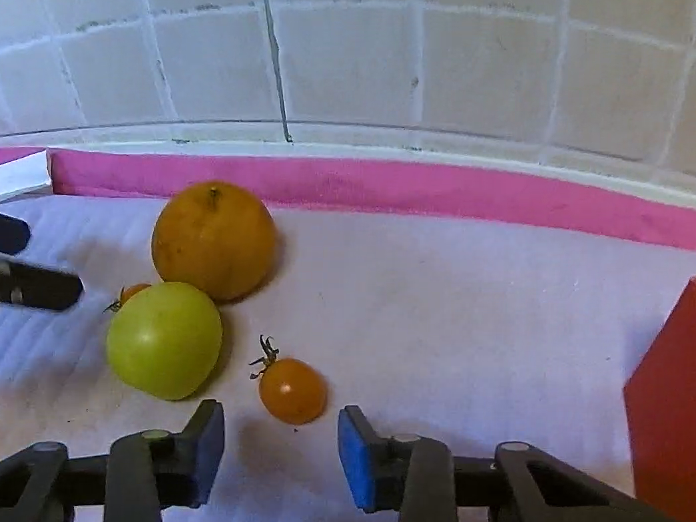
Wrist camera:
Query: Looking at the picture, what's the actual width of the green fruit located at (164,339)?
(1) 7 centimeters (2) 4 centimeters
Result: 2
Query: Along the viewing direction, how far away is the green fruit located at (164,339)?
(1) 10 centimeters (2) 18 centimeters
Result: 2
